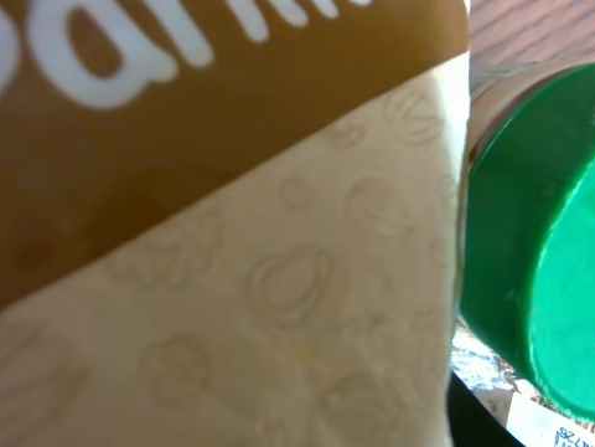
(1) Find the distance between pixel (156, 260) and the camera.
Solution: 0.068 m
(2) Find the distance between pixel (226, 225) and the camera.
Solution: 0.069 m
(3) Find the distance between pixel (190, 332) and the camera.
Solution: 0.064 m
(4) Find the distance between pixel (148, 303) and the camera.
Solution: 0.065 m
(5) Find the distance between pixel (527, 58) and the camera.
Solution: 0.131 m
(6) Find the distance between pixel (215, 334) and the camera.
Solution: 0.065 m
